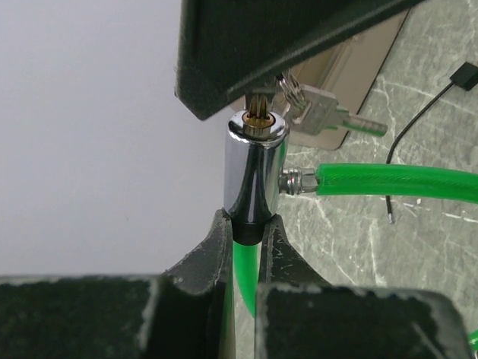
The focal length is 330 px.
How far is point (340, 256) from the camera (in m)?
0.508
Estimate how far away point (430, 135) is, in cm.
48.2
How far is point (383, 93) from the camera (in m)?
0.595
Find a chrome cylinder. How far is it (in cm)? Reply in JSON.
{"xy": [254, 147], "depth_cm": 11.1}
